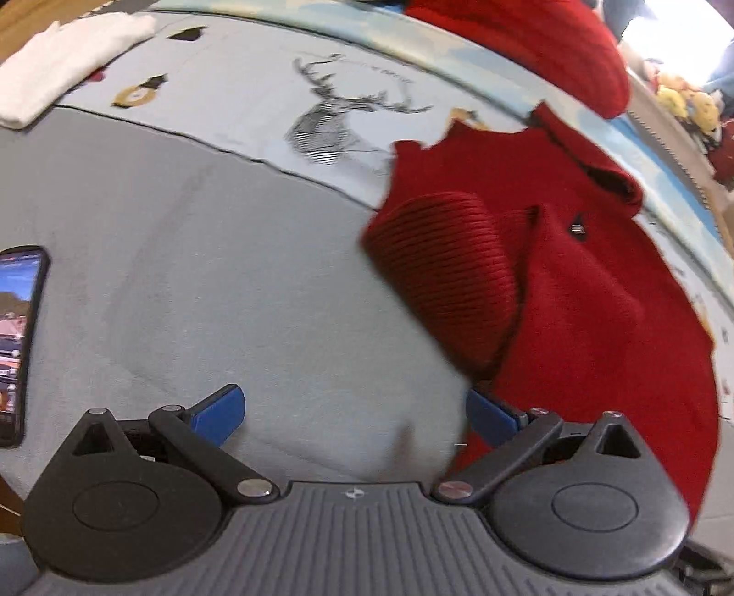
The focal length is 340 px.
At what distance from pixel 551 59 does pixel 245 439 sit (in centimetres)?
85.8

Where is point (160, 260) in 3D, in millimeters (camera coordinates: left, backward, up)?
(143, -213, 32)

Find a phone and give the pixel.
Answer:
(19,344)

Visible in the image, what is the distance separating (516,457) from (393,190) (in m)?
0.239

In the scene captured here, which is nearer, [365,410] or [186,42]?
[365,410]

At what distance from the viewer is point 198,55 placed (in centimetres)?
32.8

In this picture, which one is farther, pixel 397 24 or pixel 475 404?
pixel 397 24

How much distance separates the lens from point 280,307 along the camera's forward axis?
222 millimetres

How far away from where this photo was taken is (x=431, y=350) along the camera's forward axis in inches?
9.31

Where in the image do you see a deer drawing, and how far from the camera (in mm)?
(330,119), 316 mm

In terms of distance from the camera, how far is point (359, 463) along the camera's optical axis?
193 mm

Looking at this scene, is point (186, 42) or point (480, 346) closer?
point (480, 346)

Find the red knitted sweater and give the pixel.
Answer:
(587,284)

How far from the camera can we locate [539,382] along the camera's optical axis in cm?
21.1

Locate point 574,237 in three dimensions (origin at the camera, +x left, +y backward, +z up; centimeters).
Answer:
(-25.3, -33.5, 7.9)

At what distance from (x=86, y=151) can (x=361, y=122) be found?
0.963ft

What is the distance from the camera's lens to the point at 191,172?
249 mm

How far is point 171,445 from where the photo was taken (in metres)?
0.073

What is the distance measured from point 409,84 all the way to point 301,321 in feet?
1.221

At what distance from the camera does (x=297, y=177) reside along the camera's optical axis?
27.1 cm
